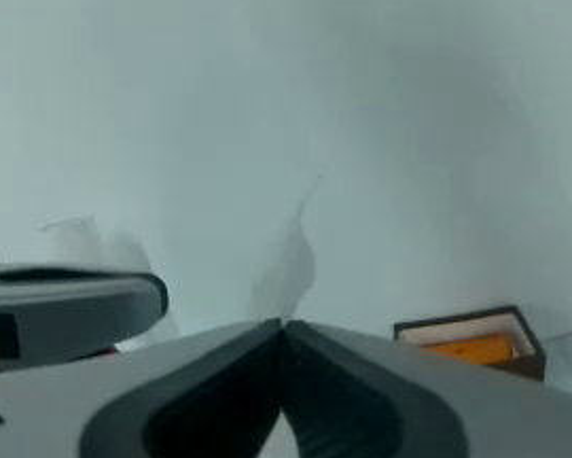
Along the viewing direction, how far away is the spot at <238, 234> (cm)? 55.8 centimetres
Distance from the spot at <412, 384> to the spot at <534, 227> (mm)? 509 millimetres
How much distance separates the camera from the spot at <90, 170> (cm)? 61.1 centimetres
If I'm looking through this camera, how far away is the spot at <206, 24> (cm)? 46.0 centimetres
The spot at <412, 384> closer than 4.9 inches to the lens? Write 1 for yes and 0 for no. 1
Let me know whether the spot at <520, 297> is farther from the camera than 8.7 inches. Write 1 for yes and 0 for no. 1
